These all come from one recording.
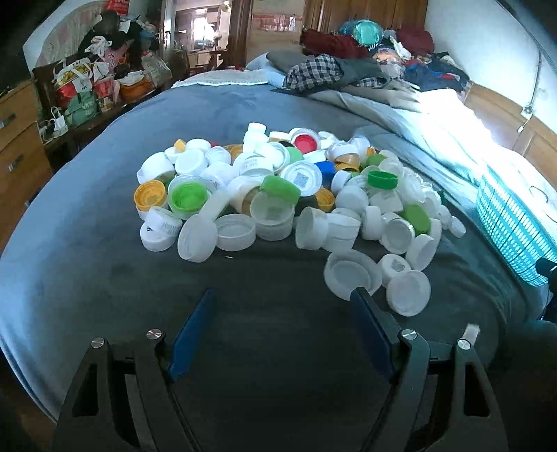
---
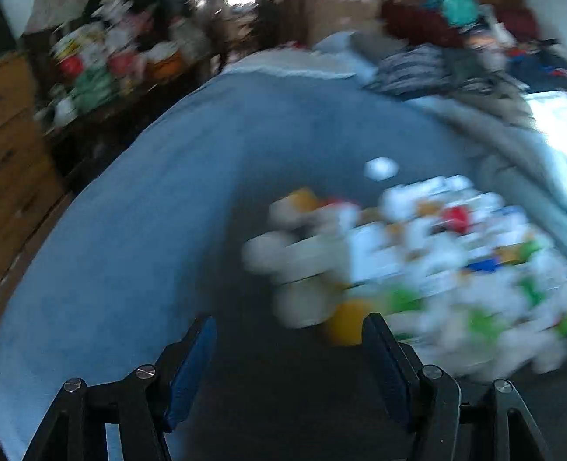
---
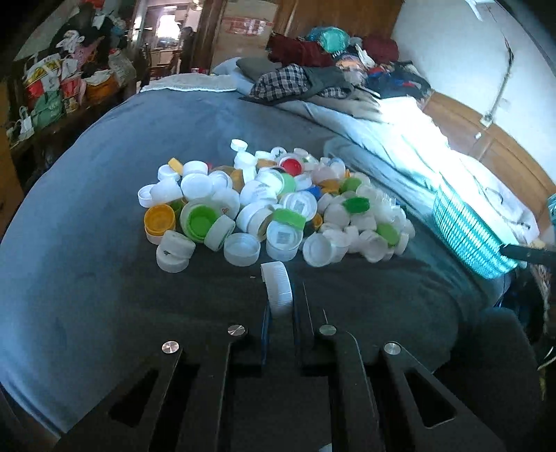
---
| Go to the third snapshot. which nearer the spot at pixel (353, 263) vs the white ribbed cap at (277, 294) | the white ribbed cap at (277, 294) |
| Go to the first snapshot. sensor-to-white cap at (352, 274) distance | 151 millimeters |
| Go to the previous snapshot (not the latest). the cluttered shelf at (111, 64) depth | 910 millimeters |
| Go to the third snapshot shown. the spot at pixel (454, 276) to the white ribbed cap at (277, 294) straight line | 366 millimeters |
